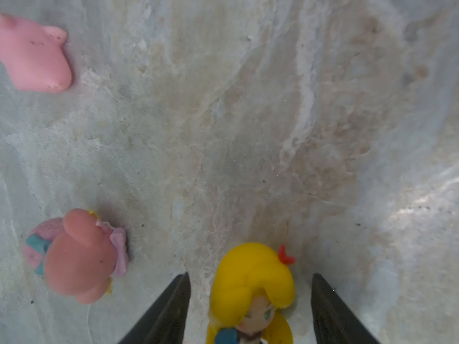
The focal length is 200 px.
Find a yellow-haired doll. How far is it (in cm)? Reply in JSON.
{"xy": [254, 286], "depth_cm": 7.6}
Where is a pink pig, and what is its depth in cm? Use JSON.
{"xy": [25, 43], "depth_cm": 11.8}
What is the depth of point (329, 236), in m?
0.093
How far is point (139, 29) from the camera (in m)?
0.114
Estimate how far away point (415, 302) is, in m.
0.084
